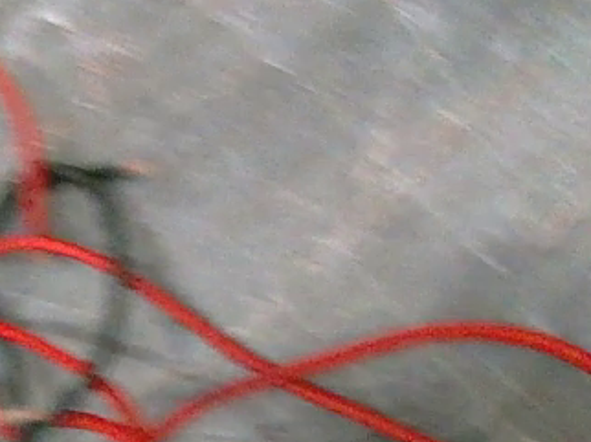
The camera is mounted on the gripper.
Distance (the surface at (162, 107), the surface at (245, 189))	2.8cm
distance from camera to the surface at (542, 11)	13.9cm
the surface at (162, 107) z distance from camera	15.8cm
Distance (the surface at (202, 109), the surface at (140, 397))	6.4cm
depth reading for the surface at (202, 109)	15.5cm
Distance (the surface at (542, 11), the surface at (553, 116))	2.0cm
